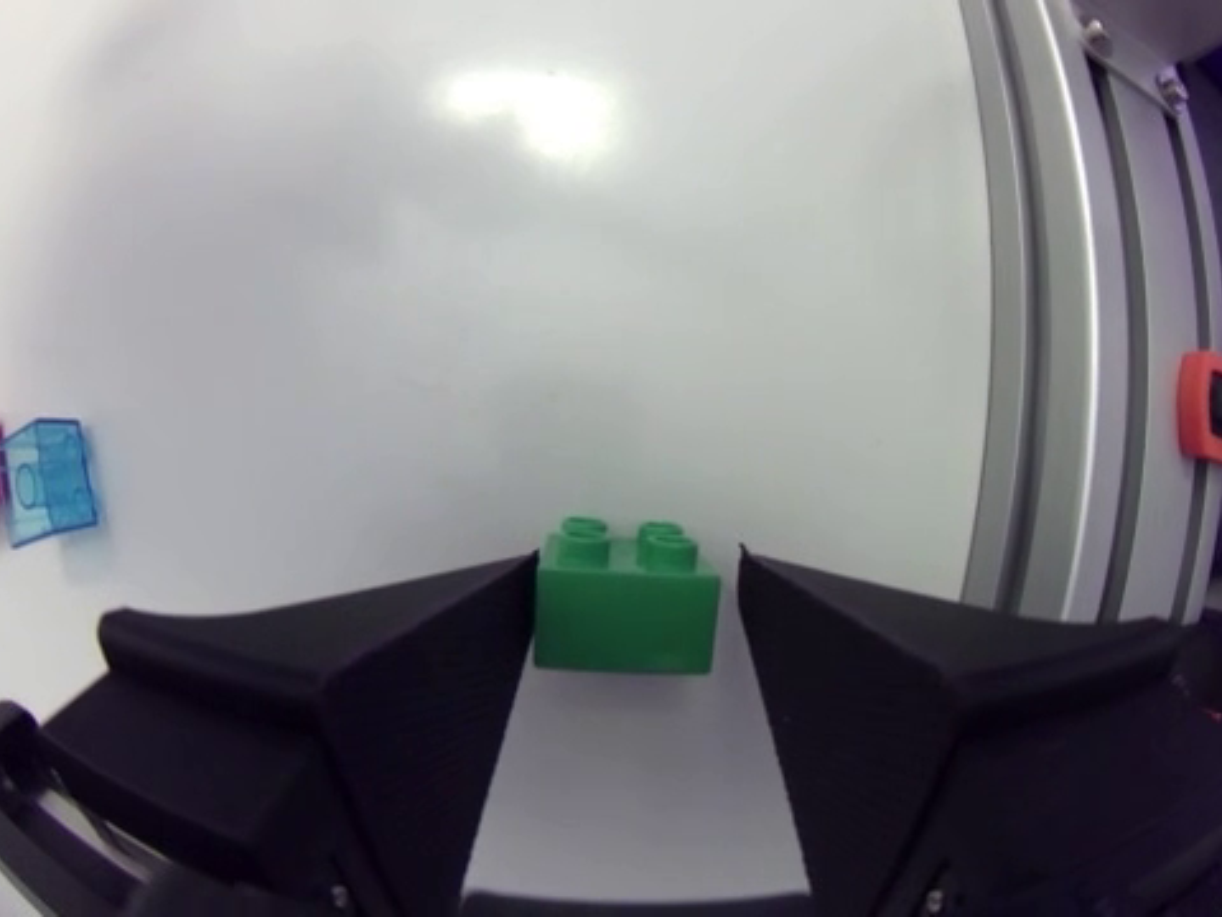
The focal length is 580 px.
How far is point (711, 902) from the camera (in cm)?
12.6
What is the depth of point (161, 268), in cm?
11.5
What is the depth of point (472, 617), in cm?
7.1
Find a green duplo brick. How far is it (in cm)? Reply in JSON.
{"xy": [625, 604], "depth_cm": 9.2}
